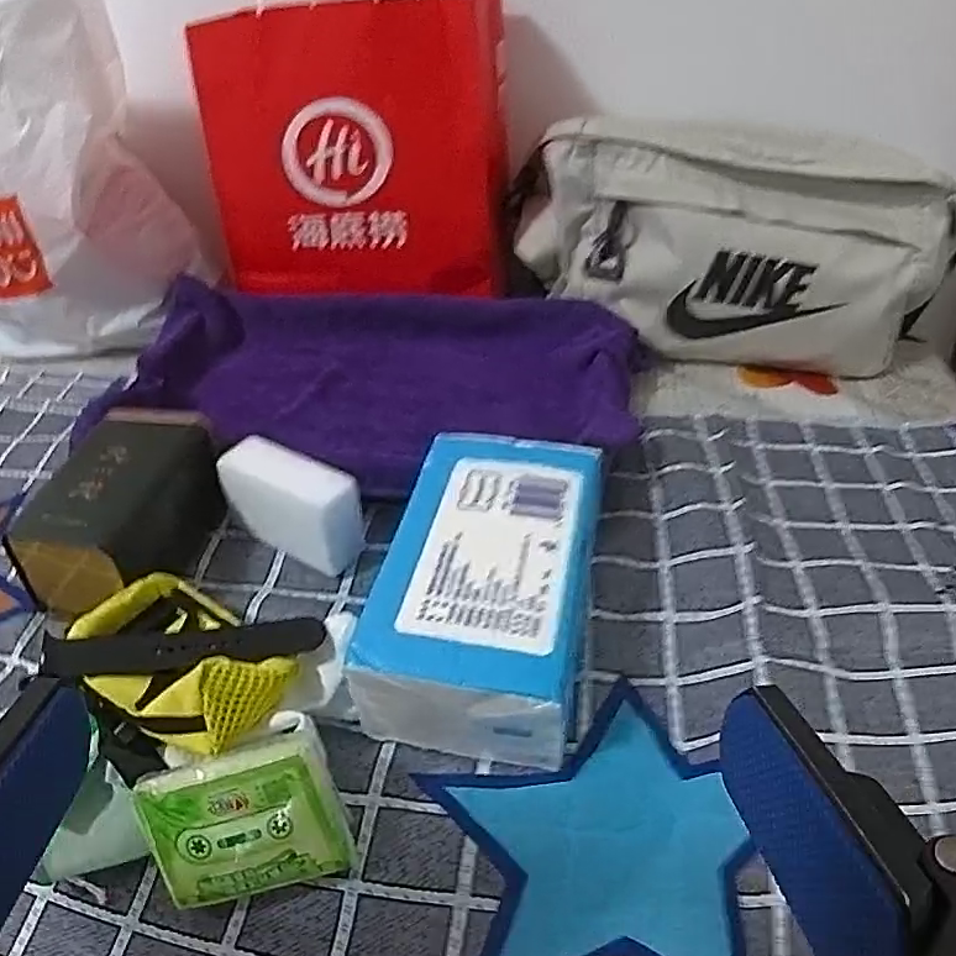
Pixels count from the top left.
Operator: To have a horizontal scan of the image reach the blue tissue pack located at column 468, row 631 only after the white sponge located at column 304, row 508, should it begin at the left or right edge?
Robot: left
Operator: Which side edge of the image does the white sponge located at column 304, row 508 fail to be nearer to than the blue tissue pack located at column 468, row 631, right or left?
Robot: right
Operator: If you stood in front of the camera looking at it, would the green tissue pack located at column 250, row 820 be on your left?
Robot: no
